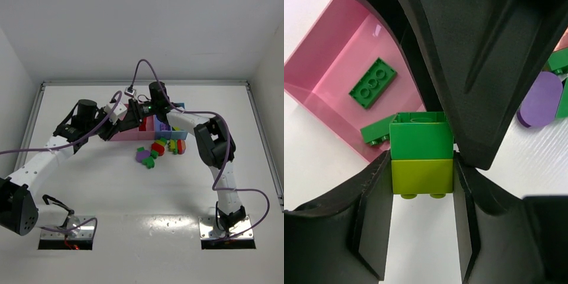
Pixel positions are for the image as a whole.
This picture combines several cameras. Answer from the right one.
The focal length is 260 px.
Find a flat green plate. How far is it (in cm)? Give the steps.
Pixel: (374, 83)
Edge pixels: (358, 102), (388, 65)
Apparent size = √((388 − 358)² + (102 − 65)²) = 48 px
Real size ≈ 6.3 cm
Depth = focal length × real size ÷ apparent size = 260 × 6.3 ÷ 48 = 34.1 cm
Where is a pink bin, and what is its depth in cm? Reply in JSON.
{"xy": [308, 65], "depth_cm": 32.9}
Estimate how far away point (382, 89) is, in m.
0.341
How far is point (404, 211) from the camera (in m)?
0.331
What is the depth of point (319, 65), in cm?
34.5
